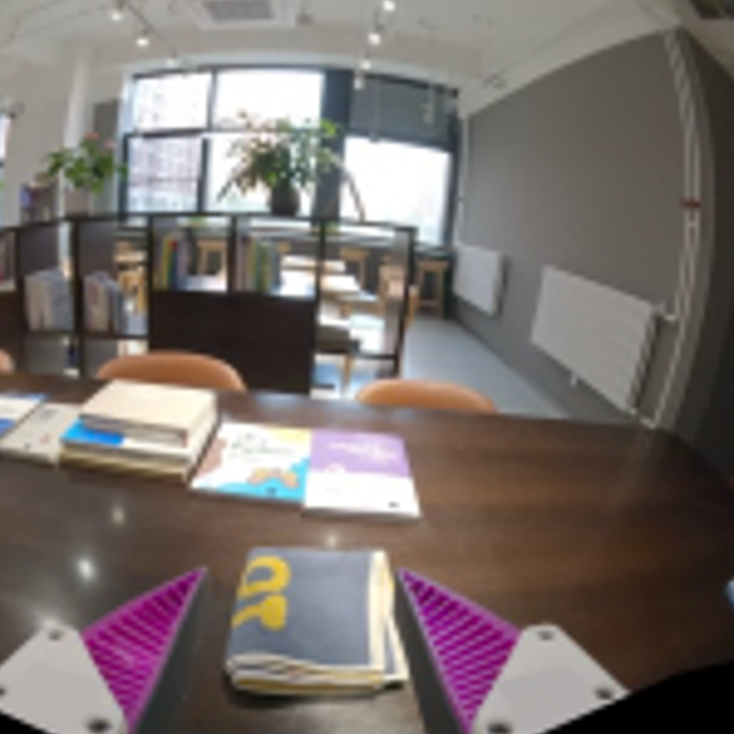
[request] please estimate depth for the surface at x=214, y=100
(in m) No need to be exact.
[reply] 5.0
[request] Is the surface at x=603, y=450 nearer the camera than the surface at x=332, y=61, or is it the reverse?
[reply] surface at x=603, y=450
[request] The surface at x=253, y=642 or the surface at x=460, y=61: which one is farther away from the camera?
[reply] surface at x=460, y=61
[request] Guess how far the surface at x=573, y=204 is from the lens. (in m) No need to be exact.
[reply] 3.1
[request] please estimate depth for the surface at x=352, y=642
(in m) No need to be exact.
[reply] 0.4
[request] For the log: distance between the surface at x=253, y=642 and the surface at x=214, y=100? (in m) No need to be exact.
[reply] 6.6
